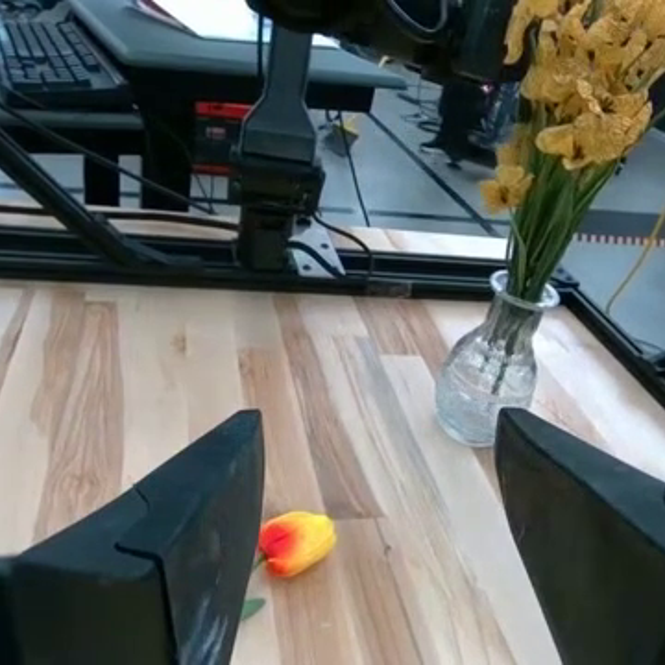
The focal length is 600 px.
What does the orange tulip measure across, in mm? Digits only.
Answer:
31
Tell me the distance from the viewpoint to the orange tulip. In mm, please. Digits only.
Answer:
350
Measure longest side of the orange tulip. In mm, please. Digits only.
Answer:
45
